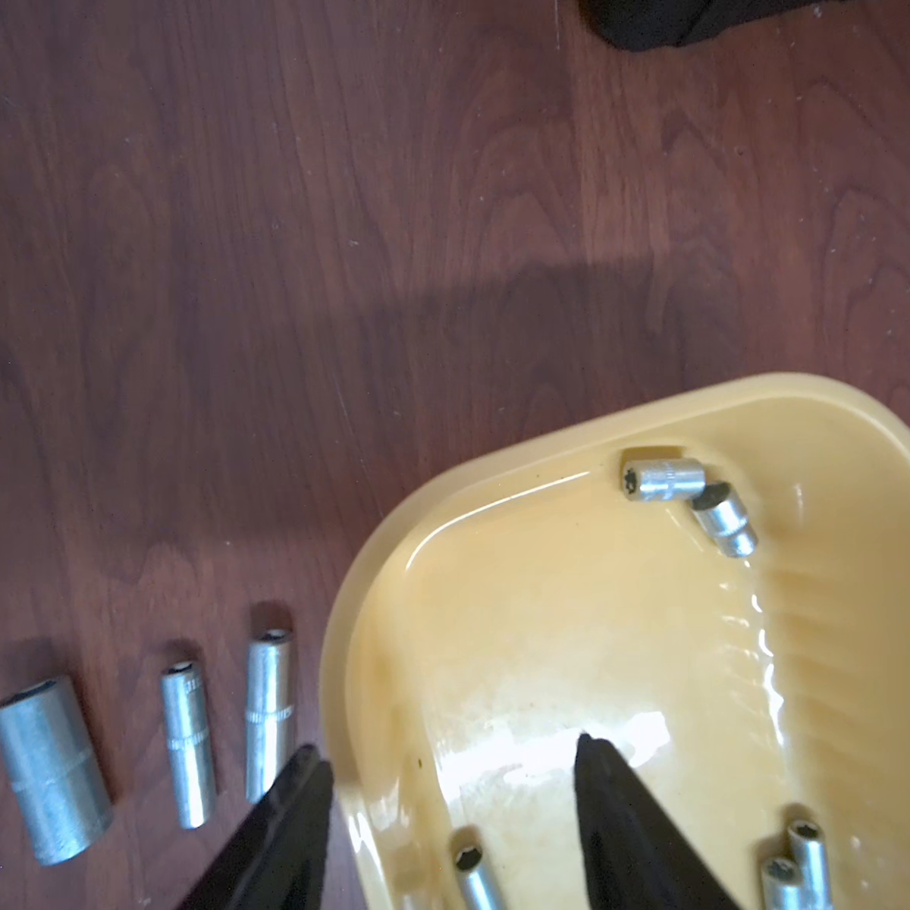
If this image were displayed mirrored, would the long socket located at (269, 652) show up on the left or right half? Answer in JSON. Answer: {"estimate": "right"}
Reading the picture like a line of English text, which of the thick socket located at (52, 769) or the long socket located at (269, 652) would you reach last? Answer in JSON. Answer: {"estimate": "the long socket"}
